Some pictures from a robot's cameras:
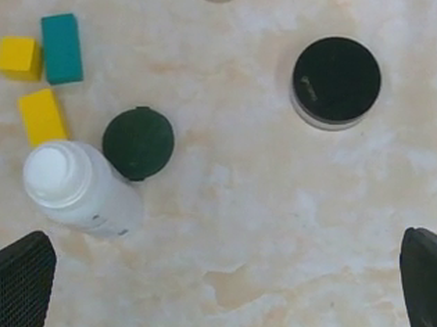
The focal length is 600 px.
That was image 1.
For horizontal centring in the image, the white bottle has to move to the right.
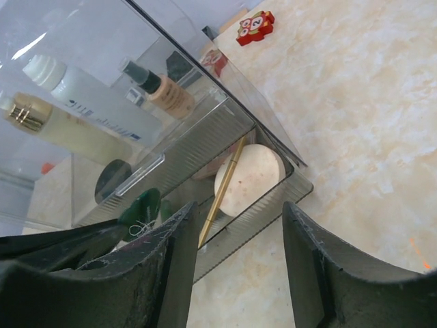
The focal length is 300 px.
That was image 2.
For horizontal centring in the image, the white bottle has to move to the right.
